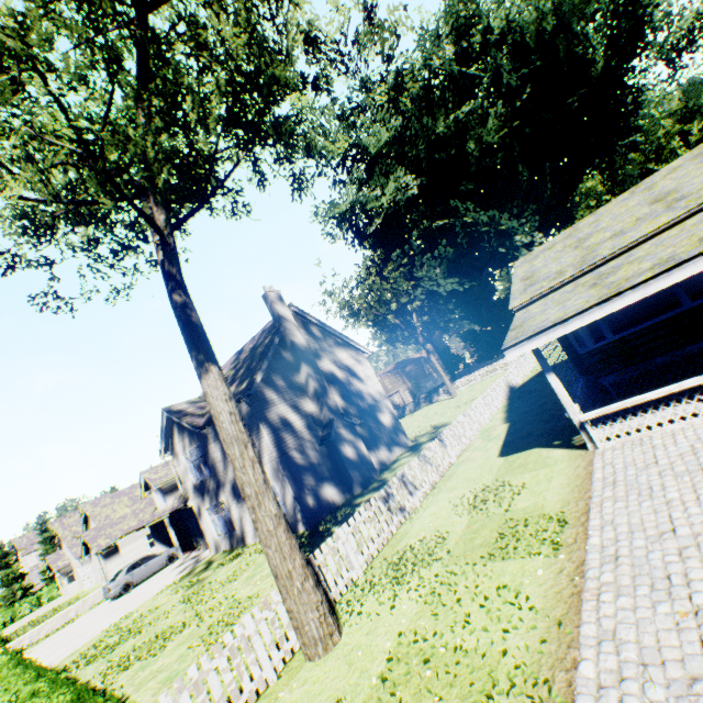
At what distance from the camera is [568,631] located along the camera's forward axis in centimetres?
463

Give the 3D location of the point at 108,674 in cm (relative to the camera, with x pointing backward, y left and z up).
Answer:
(-1133, 784, -1043)

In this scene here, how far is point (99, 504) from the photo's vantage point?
36031 mm

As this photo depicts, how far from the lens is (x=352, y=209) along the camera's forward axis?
36688 millimetres

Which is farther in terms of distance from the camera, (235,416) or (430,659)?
(235,416)

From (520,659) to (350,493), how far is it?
1446cm

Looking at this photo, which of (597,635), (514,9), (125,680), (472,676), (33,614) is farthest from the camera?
(33,614)

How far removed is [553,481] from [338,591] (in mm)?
5940

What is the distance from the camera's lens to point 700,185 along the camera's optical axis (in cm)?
1073

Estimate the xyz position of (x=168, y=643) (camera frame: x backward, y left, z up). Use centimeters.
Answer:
(-1137, 591, -943)

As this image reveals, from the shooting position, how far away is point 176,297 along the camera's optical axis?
27.7 ft

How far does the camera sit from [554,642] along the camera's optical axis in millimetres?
4617

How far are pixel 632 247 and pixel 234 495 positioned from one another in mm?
20587

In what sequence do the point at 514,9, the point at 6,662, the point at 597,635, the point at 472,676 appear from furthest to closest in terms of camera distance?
the point at 514,9 > the point at 6,662 > the point at 472,676 > the point at 597,635

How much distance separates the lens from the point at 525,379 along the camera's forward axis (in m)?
26.1

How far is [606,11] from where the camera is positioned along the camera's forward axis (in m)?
26.4

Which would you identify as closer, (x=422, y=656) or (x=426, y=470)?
(x=422, y=656)

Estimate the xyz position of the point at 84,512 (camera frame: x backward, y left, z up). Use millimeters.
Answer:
(-35812, 27251, -16395)

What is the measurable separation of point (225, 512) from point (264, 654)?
590 inches

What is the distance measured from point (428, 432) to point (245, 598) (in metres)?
16.3

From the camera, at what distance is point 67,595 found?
42.1m

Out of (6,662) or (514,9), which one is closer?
(6,662)

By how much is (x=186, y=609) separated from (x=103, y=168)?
611 inches
